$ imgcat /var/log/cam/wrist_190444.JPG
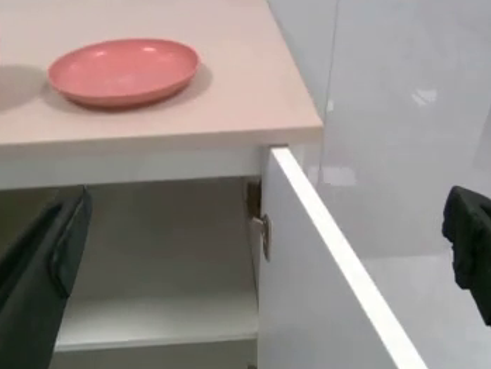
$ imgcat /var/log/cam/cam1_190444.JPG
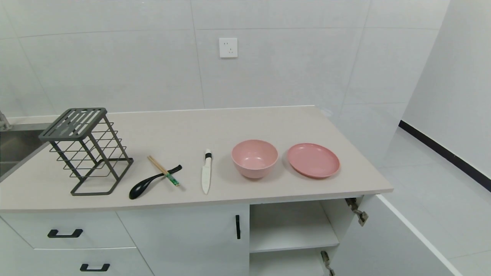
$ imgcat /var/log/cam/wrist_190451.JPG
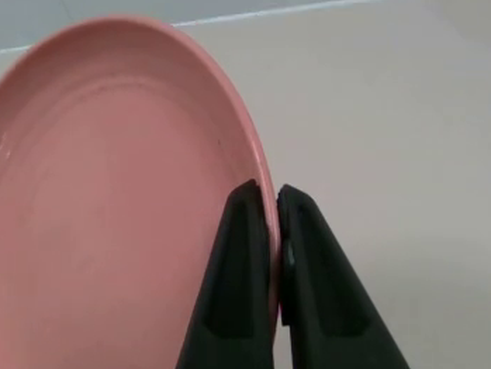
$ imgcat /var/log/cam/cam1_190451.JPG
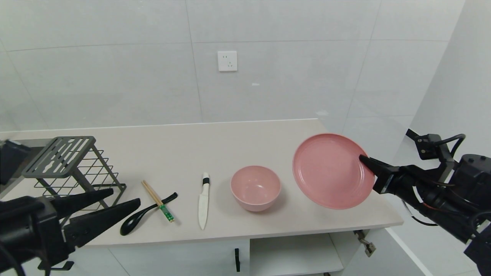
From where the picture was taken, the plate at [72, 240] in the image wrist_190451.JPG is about sixteen centimetres away.
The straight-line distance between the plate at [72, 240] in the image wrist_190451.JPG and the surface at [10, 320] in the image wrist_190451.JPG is four centimetres.
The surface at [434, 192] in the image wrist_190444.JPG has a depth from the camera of one hundred twenty-seven centimetres.
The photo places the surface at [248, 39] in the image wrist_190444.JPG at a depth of sixty-two centimetres.
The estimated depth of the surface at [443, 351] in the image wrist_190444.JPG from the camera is one hundred eight centimetres.
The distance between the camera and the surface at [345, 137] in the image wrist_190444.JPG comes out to one hundred fourteen centimetres.
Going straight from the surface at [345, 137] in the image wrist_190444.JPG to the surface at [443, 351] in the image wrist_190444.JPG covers fifty-six centimetres.
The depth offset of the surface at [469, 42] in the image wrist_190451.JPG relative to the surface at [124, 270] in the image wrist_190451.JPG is thirty-four centimetres.
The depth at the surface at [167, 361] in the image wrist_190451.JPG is fourteen centimetres.
